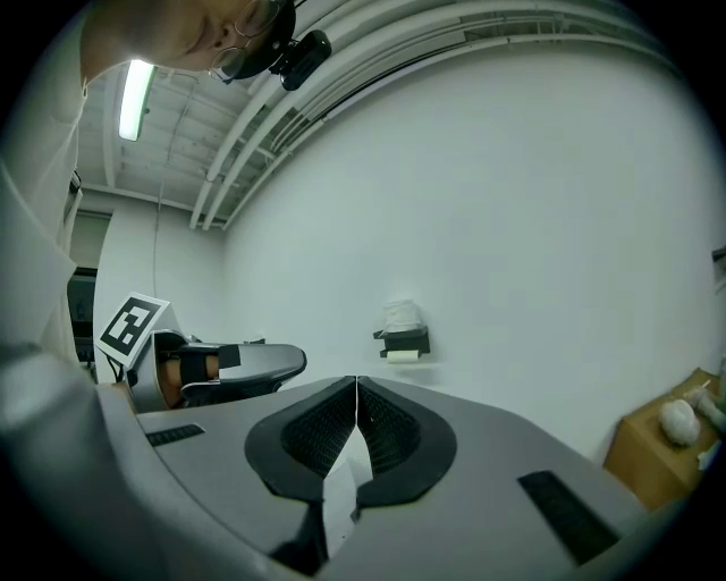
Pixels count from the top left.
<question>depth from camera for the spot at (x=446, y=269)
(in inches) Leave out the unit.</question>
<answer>20.8</answer>
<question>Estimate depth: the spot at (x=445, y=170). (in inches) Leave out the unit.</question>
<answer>21.1</answer>
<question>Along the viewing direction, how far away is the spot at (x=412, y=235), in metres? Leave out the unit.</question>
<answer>0.600</answer>
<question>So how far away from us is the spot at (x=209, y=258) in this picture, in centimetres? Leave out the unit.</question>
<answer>174.1</answer>
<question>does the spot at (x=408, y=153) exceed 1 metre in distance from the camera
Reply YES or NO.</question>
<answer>NO</answer>
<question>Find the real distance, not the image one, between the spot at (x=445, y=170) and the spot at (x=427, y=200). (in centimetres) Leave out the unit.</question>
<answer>14.4</answer>
